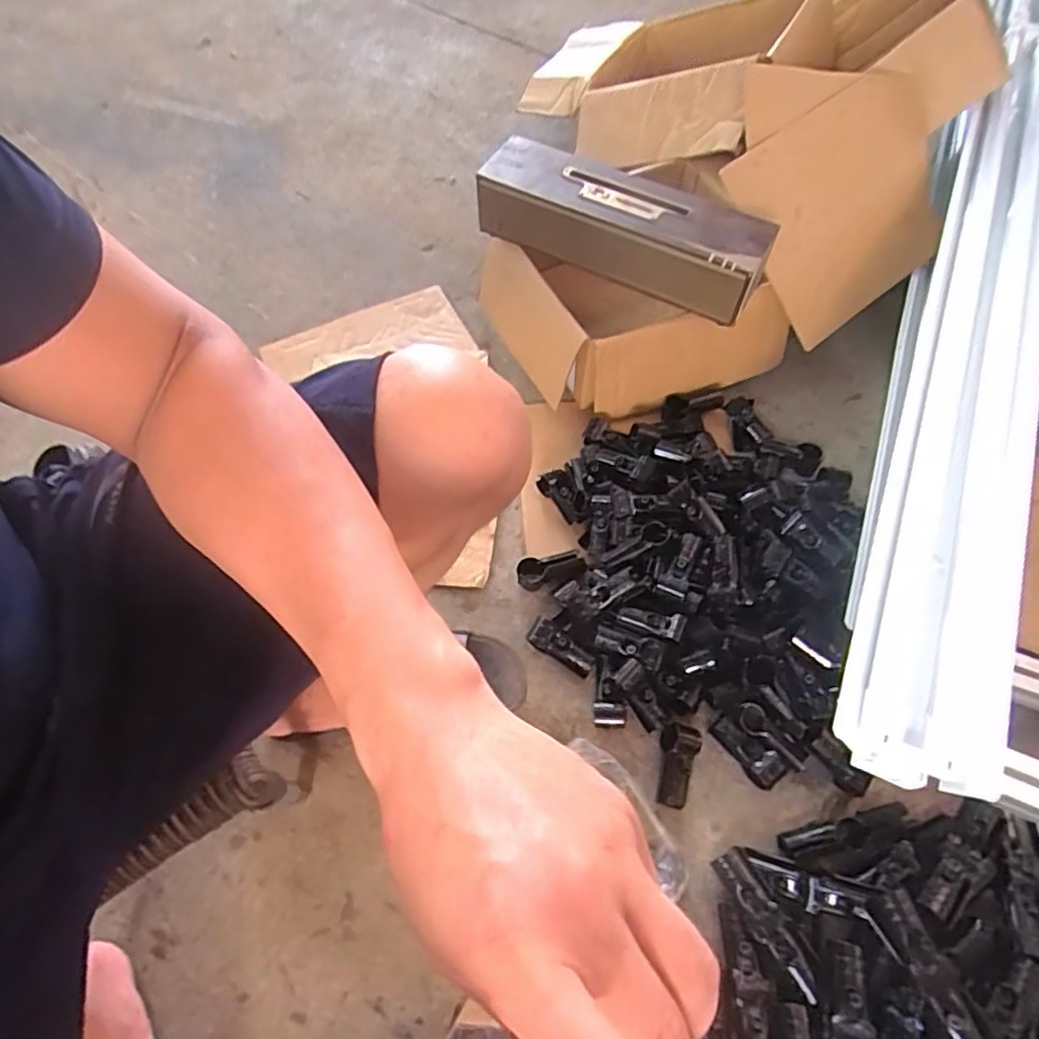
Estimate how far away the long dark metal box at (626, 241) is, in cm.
80.4
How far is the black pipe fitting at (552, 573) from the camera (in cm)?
75.9
